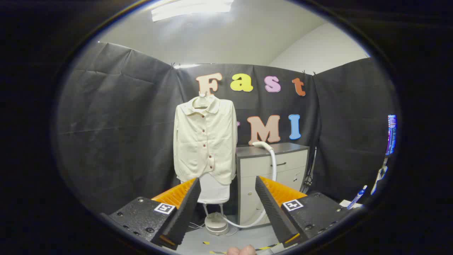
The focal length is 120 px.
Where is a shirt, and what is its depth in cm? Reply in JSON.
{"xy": [205, 129], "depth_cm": 70.9}
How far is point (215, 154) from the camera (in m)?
0.688
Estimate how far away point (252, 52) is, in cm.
184.1
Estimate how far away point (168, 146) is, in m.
0.804
